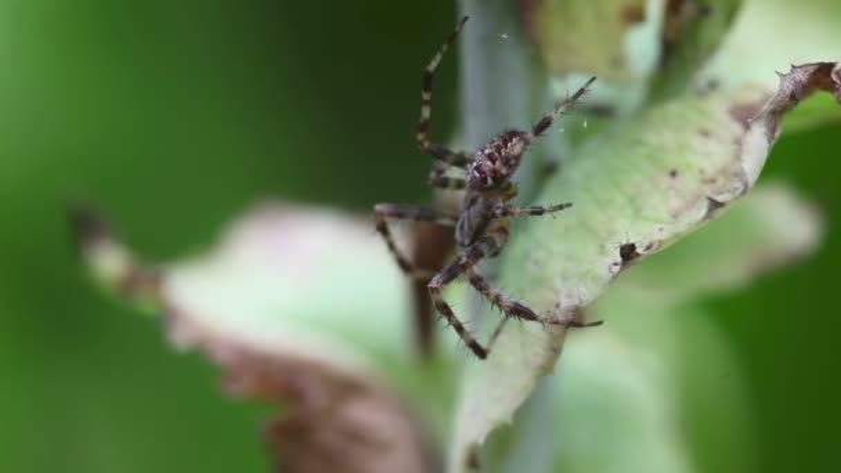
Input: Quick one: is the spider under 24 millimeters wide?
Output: Yes.
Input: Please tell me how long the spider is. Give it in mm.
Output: 21
